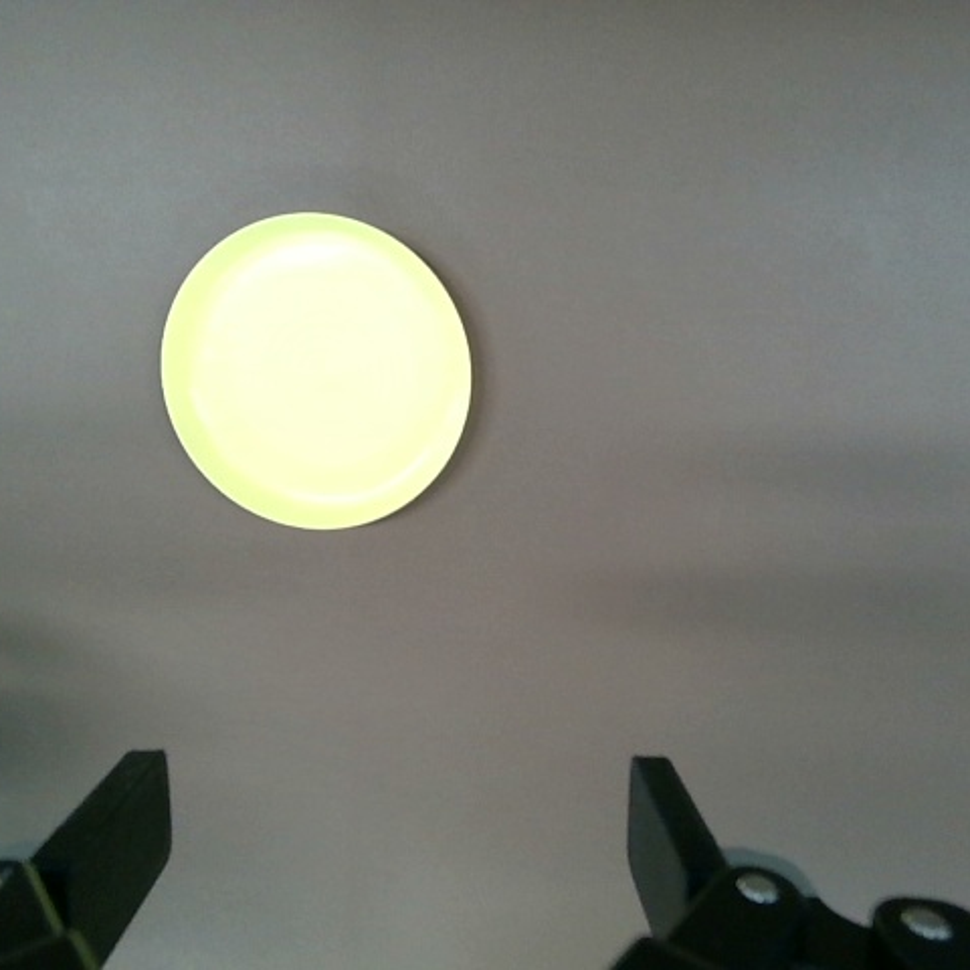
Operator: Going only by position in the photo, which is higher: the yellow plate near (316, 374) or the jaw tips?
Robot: In the photo, the yellow plate near (316, 374) appears higher than the jaw tips.
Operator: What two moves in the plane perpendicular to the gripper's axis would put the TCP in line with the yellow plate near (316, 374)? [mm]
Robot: Move 73 millimeters to the left and 92 millimeters up.
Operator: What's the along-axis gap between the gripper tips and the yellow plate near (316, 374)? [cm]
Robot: I'd say 32.1 centimeters.
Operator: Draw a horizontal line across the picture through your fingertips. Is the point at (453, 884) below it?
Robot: Yes.
